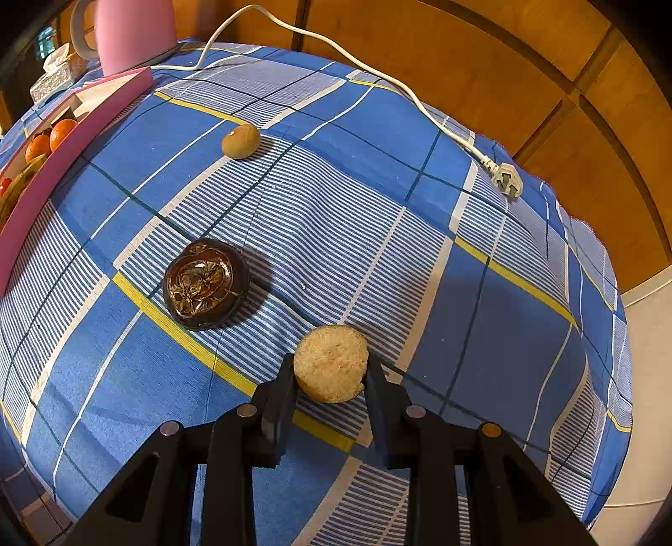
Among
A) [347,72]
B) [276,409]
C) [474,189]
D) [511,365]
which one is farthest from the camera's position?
[347,72]

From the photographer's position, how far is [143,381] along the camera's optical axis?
0.328 feet

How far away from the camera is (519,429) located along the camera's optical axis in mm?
132

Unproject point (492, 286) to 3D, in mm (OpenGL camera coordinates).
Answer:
(122, 5, -167)

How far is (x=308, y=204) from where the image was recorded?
0.159 m

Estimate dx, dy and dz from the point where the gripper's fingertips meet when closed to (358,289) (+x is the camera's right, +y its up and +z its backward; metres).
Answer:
(0.015, 0.039, -0.016)

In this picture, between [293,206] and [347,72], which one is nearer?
[293,206]

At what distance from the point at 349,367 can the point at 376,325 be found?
4.2 centimetres

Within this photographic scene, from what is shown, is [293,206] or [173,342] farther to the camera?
[293,206]

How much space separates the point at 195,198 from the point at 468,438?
0.190 meters

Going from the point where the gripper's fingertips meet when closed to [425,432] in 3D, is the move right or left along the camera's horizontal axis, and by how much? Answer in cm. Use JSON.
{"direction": "right", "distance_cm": 2.8}

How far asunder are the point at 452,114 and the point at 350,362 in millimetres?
368

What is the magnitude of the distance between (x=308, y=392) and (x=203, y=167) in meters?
0.165

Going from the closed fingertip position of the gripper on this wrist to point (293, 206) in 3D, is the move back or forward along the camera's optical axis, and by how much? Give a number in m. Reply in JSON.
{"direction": "forward", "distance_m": 0.028}

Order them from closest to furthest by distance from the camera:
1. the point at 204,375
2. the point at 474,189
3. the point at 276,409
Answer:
the point at 276,409 → the point at 204,375 → the point at 474,189

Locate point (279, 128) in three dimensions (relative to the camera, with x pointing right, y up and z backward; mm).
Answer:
(-43, 139, -183)

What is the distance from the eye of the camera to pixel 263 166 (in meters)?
0.164

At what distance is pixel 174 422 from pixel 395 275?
137 millimetres

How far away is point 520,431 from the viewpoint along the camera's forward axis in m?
0.131

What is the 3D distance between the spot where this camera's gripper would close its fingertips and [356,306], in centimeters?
3.4

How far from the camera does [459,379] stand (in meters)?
0.137

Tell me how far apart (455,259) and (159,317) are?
19.0 centimetres

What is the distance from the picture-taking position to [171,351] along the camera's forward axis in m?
0.110

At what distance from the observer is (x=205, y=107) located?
18.1 cm

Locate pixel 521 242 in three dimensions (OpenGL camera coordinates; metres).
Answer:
(0.156, 0.041, -0.166)

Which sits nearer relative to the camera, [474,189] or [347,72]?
[474,189]

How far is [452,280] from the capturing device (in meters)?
0.161
